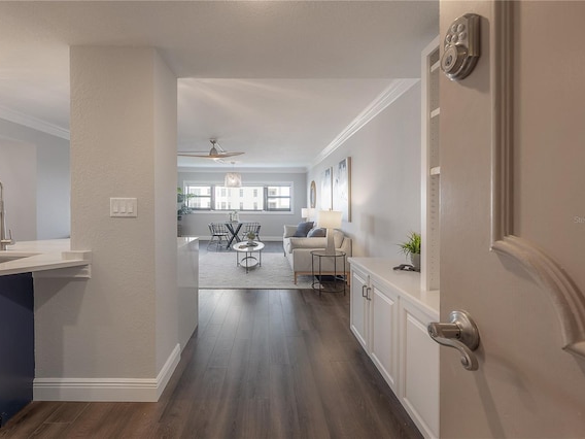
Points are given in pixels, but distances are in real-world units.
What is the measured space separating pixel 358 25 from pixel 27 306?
262cm

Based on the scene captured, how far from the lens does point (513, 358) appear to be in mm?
557

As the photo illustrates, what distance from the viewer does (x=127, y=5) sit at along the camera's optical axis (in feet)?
5.67

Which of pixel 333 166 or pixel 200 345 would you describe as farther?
pixel 333 166

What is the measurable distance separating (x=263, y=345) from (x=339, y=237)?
2861 mm

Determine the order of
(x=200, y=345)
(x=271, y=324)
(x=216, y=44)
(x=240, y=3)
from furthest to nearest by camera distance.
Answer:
(x=271, y=324)
(x=200, y=345)
(x=216, y=44)
(x=240, y=3)

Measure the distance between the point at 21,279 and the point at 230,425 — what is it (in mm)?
1531

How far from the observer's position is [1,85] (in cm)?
319

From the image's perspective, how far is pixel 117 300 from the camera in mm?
2164

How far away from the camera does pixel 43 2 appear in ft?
5.53

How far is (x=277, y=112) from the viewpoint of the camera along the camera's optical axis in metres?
4.51

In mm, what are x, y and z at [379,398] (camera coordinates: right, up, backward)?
(553, -1140, -2188)

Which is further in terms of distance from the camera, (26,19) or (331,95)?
(331,95)

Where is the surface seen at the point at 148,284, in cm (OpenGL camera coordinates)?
(-93, -42, -217)

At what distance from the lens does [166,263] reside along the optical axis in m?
2.42

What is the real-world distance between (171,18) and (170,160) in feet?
3.25

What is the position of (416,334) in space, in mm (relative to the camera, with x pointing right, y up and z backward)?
(659, -611, -1832)

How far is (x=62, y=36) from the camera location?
1.99 m

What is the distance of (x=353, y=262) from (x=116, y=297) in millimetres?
1916

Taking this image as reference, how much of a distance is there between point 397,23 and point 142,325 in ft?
7.82

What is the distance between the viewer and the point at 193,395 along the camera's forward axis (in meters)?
2.19

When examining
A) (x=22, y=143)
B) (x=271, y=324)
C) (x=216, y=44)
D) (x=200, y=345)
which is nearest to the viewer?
(x=216, y=44)
